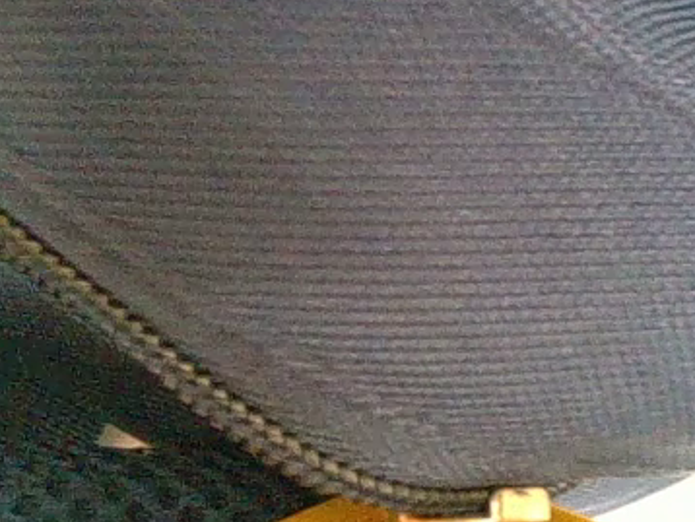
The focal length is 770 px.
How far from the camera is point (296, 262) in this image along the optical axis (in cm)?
7.0

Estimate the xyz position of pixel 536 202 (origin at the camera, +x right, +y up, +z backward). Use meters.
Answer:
(0.017, 0.005, -0.069)

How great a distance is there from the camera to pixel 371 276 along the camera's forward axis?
0.070 meters

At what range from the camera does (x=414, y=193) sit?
0.224 ft

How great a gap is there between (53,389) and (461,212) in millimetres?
97

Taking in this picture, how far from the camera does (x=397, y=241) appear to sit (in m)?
0.069

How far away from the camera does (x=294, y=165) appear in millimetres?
68

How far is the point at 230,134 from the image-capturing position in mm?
67

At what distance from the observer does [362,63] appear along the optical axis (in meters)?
0.066

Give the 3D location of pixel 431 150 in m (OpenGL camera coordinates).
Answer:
(0.007, 0.010, -0.067)

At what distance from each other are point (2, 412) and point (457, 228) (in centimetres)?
10.3

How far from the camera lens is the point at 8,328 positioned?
0.445 ft

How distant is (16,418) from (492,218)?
10.4 cm

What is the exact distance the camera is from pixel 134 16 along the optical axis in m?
0.067

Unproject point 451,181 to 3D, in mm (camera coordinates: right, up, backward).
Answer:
(9, 7, -68)
